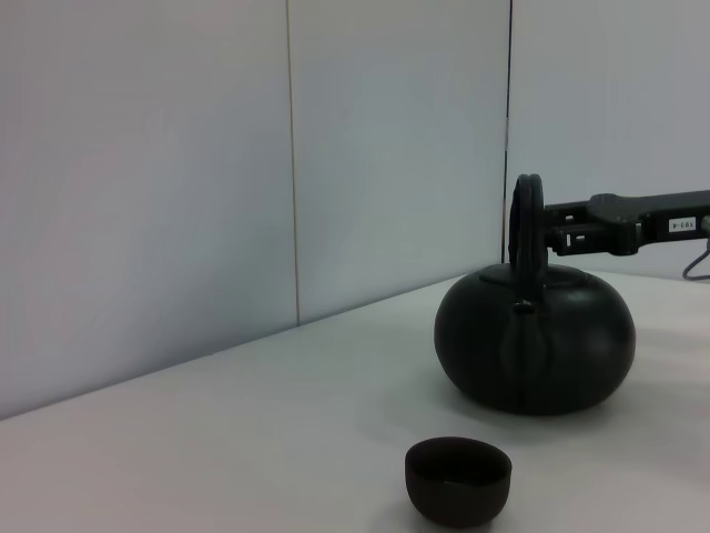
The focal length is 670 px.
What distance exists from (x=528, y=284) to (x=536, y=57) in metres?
0.56

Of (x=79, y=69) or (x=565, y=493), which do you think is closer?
(x=565, y=493)

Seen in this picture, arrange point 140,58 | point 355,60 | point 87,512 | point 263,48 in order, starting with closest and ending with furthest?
1. point 87,512
2. point 140,58
3. point 263,48
4. point 355,60

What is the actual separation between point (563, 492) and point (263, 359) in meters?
0.30

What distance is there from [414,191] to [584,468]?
1.547 feet

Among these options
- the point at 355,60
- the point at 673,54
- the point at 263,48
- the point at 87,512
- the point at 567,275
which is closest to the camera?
the point at 87,512

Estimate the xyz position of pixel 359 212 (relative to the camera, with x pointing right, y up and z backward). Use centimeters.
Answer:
(1.4, 6.1, -73.7)

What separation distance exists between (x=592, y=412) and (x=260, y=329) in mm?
320

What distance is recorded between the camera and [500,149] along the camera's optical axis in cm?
93.4

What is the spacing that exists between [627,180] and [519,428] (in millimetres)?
527

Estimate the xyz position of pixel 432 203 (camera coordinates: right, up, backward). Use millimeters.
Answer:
(105, 80, -835)

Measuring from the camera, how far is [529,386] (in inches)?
16.66

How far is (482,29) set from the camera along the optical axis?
856 mm

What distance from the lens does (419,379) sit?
526 millimetres

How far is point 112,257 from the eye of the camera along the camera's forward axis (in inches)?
20.82

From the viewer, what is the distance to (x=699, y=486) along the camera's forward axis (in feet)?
1.18

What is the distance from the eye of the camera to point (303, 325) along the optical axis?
0.70 m

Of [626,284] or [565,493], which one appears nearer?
[565,493]

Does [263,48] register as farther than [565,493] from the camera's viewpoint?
Yes

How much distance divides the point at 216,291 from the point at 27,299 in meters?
0.17

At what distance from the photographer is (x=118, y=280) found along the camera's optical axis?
0.54 m

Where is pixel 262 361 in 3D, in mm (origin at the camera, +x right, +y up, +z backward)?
(-73, -80, -580)

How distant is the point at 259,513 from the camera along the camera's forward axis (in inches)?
13.61
